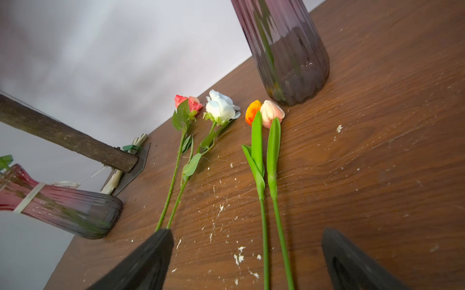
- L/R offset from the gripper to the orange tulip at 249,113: Right by 1 centimetre.
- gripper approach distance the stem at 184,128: 35 centimetres.
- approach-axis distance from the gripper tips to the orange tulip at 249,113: 21 centimetres.
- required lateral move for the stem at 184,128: Left.
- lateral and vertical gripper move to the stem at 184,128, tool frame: It's 16 centimetres to the left and 7 centimetres down in the gripper's frame.
